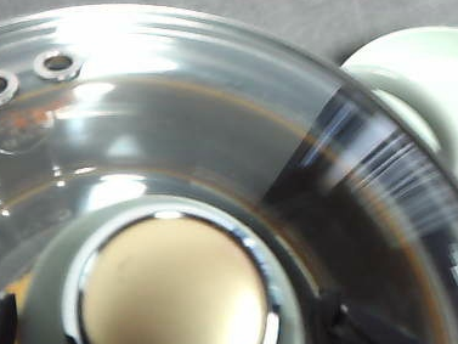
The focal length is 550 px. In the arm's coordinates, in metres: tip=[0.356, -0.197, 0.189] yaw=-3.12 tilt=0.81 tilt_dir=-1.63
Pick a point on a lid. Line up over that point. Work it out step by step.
Lid: at (37, 130)
Spot straight below the gripper: (165, 310)
Offset right in the image ~ -0.045 m
Offset up in the image ~ 0.085 m
Image right, in the arm's axes = (cos(yaw), sin(yaw)) = (cos(-3.12), sin(-3.12)) = (-1.000, -0.022)
Image up, in the arm's axes = (-sin(yaw), cos(yaw)) = (0.022, -1.000)
Move = offset right * image right + offset up * image up = -0.045 * (-1.000, -0.022) + 0.085 * (0.022, -1.000) = (0.047, -0.084) m
Goal = tip + move = (0.356, -0.197) + (0.047, -0.084) = (0.403, -0.281) m
Length of the move = sqrt(0.047**2 + (-0.084)**2) = 0.096 m
Lined up already (within 0.02 m)? 0.096 >= 0.02, so no
